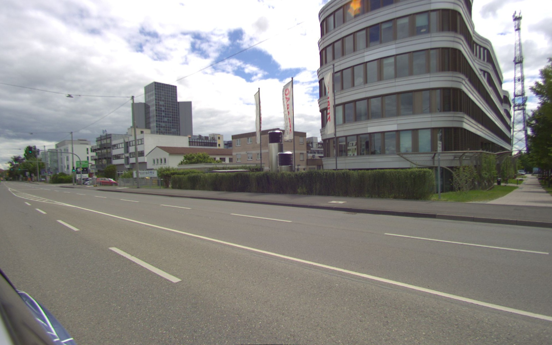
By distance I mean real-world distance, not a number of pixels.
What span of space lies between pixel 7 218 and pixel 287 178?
1343 centimetres

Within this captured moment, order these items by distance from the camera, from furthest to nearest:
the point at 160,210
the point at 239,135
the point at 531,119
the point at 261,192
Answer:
the point at 239,135
the point at 531,119
the point at 261,192
the point at 160,210

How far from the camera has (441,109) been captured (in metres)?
26.0

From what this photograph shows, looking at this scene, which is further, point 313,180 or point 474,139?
point 474,139

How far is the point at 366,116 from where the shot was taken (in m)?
29.0

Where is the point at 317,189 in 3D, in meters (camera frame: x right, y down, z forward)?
(2.71, 1.03, 17.05)

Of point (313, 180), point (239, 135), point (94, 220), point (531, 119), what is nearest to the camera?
point (94, 220)

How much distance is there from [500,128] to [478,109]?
102ft

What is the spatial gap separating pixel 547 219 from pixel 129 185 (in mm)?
36757

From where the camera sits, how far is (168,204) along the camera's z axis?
15978 mm

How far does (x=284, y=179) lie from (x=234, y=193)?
14.2ft

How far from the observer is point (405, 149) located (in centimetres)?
2744

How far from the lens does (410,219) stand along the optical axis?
9.21 meters

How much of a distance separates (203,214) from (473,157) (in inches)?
1049

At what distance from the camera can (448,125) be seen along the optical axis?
84.7 feet

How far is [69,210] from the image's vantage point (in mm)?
13738

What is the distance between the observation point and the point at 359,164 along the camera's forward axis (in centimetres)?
2993

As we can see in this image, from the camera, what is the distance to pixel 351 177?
1530cm

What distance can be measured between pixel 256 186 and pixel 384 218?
40.1ft

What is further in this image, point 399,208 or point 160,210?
point 160,210

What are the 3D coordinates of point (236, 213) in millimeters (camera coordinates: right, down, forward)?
(-1398, 1614, 11449)

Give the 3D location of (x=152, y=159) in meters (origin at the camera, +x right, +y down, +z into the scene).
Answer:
(-28.04, -2.68, 67.66)

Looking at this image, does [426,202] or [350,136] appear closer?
[426,202]
